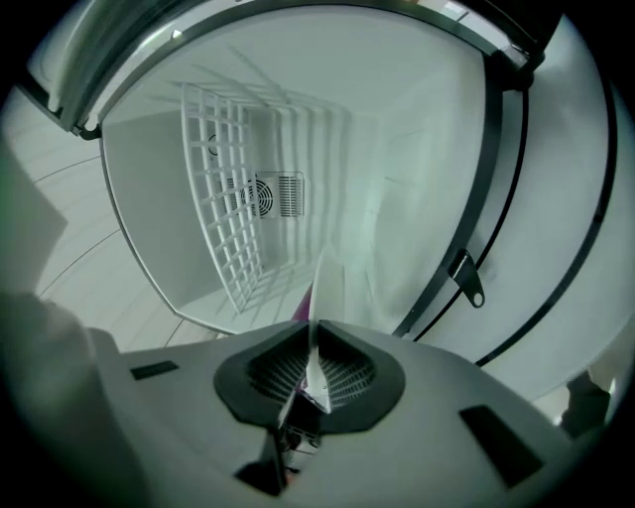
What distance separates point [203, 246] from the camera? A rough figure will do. 30 centimeters, roughly.
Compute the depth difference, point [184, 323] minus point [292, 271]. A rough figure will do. 127 centimeters farther.
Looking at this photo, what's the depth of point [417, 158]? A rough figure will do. Roughly 13 centimeters from the viewpoint.
